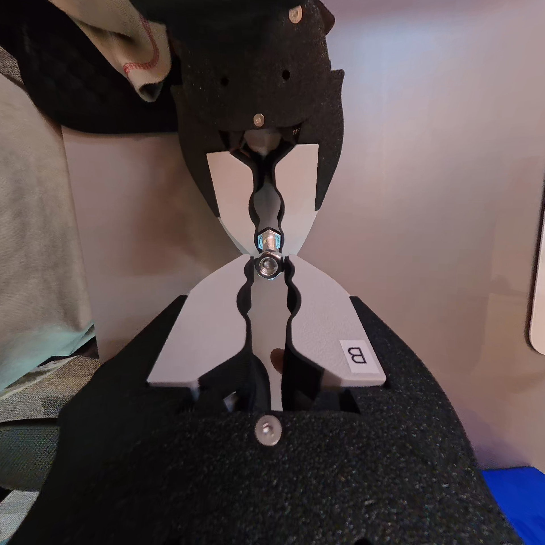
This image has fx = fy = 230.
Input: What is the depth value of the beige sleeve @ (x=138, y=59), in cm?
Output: 16 centimeters
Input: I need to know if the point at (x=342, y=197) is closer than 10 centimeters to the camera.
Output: no
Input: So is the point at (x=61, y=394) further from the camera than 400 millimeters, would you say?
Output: yes
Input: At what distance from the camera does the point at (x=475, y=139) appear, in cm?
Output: 22 centimeters
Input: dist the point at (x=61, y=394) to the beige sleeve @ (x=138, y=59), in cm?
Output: 135 centimeters
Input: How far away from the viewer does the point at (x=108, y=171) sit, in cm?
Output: 21 centimeters
